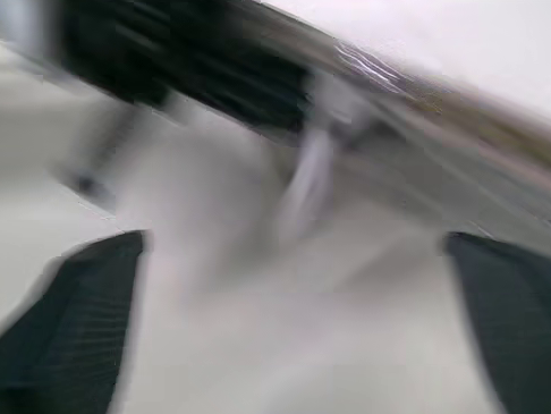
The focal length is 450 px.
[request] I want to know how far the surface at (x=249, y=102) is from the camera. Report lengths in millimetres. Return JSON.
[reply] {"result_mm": 147}
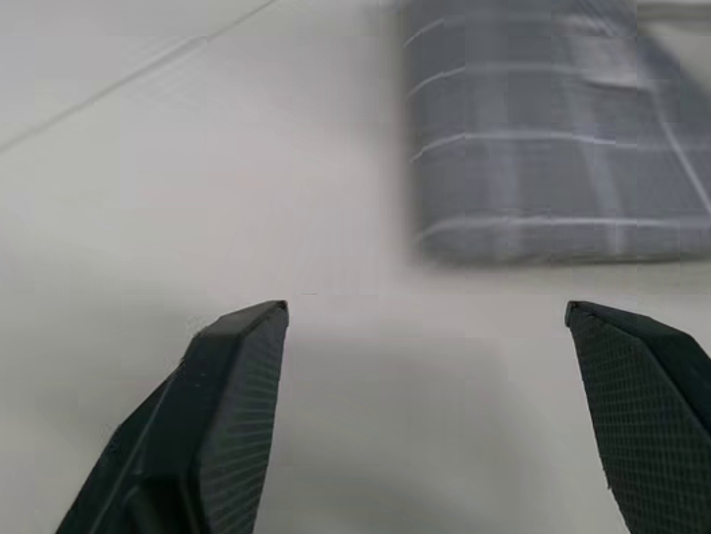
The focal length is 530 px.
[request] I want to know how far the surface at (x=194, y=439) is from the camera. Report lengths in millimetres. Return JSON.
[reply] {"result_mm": 61}
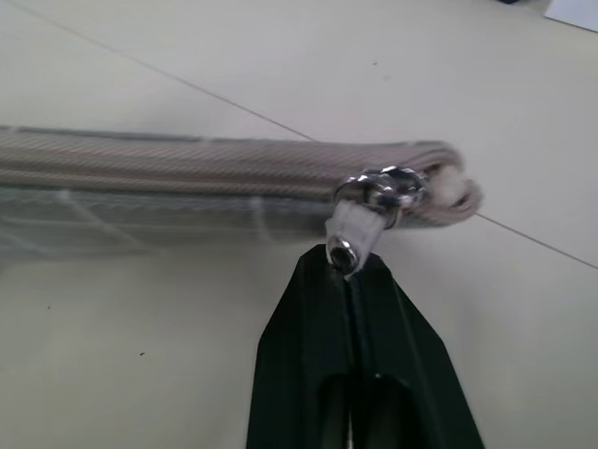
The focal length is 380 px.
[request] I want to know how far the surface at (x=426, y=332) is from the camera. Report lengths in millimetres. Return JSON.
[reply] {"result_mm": 65}
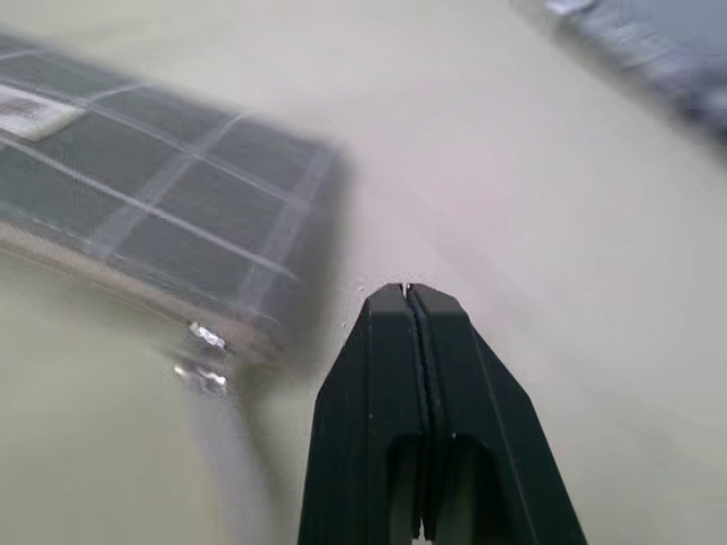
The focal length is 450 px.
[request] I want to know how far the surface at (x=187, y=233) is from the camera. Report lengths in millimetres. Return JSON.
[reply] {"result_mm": 142}
